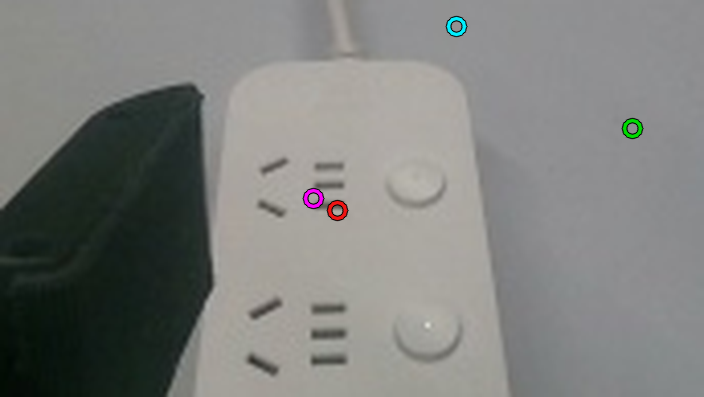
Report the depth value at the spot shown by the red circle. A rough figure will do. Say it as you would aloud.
twenty-three centimetres

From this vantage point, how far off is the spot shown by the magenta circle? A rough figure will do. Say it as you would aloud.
twenty-three centimetres

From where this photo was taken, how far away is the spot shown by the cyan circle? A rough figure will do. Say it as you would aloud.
thirty-one centimetres

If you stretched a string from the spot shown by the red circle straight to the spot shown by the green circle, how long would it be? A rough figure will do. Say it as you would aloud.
twelve centimetres

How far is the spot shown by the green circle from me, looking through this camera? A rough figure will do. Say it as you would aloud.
twenty-nine centimetres

